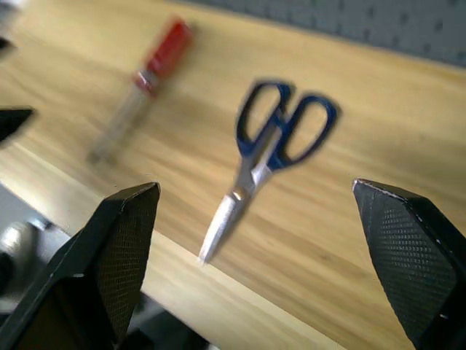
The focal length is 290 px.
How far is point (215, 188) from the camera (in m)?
0.26
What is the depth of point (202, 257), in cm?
24.3
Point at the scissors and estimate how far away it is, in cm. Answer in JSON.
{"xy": [264, 157], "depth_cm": 25.4}
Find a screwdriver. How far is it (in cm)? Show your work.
Location: (162, 60)
Opposite edges: (91, 161), (186, 25)
Apparent size = √((186 − 91)² + (161 − 25)²) = 166 px
True size ≈ 18.5 cm
Distance from the camera = focal length × true size ÷ apparent size = 290 × 18.5 ÷ 166 = 32.3 cm
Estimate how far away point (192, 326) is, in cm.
23.2
